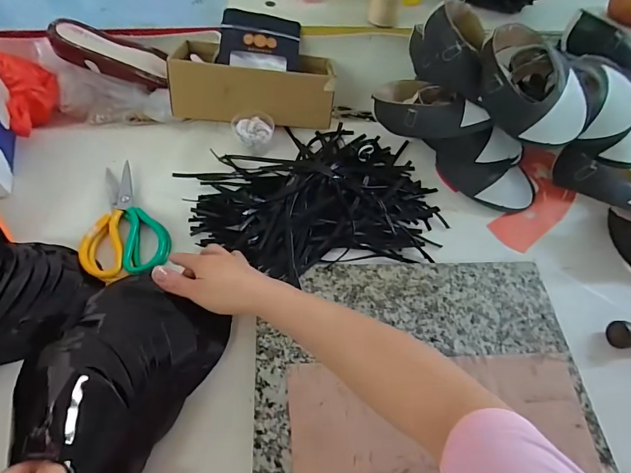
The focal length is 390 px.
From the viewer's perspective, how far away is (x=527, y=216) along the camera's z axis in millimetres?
602

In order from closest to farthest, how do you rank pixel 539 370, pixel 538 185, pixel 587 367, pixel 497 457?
1. pixel 497 457
2. pixel 539 370
3. pixel 587 367
4. pixel 538 185

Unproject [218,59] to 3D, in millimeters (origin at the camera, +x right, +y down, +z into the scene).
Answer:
(-167, -304, 677)

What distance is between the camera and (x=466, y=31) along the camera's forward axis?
22.97 inches

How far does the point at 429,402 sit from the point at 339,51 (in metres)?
0.628

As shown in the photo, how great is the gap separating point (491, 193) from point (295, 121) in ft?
1.094

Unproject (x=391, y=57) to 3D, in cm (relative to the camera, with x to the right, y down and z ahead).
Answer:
(13.7, -32.4, 71.2)

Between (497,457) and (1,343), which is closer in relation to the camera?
(497,457)

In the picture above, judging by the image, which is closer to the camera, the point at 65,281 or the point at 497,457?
the point at 497,457

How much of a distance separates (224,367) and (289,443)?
0.119 m

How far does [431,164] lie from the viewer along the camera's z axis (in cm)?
64.9

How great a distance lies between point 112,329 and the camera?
0.386m

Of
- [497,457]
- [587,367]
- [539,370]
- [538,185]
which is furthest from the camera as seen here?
[538,185]

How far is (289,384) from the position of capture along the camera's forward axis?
428 millimetres

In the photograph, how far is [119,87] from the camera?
2.254 ft

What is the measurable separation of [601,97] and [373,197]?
14.13 inches

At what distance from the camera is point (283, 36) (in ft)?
2.248

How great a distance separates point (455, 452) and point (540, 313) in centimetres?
29.2

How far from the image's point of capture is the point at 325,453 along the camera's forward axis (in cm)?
39.4

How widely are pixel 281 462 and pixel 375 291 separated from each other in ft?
0.723

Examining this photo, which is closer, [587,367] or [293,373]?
[293,373]

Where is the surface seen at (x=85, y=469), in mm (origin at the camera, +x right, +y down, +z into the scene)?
(-196, 199, 328)

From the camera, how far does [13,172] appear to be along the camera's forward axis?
57.7 centimetres
